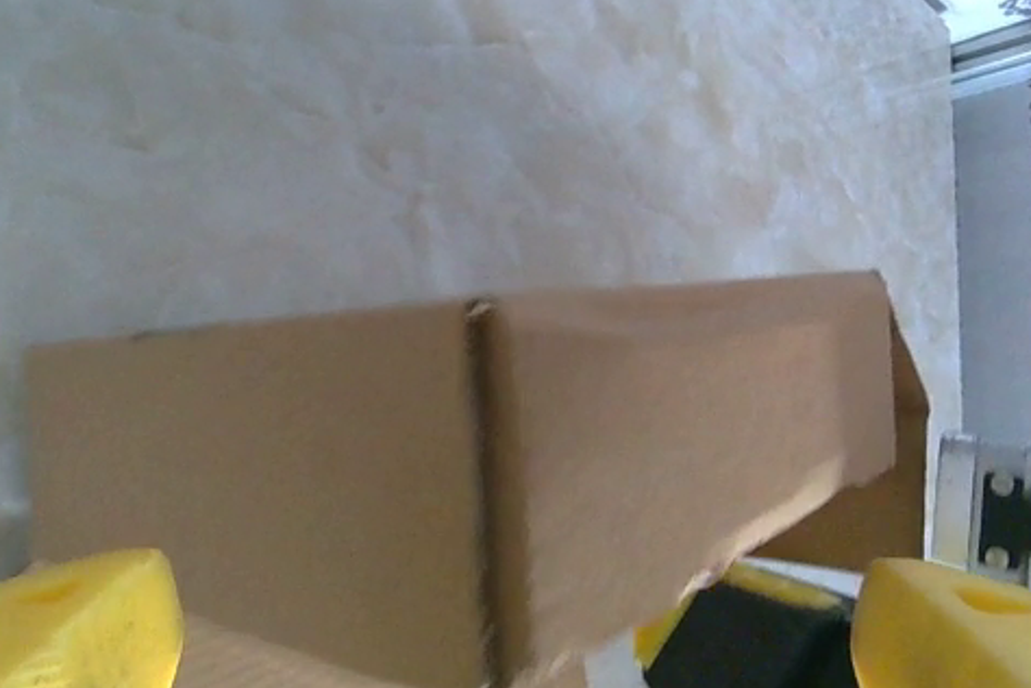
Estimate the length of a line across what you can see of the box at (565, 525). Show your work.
Real size ~ 22.4 cm
Opposite edges: (42, 557), (922, 504)
Size in pixels = sqrt((922 - 42)**2 + (557 - 504)**2) = 882 px
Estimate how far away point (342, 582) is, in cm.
13.0
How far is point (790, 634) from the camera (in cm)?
22.7
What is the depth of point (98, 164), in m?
0.24
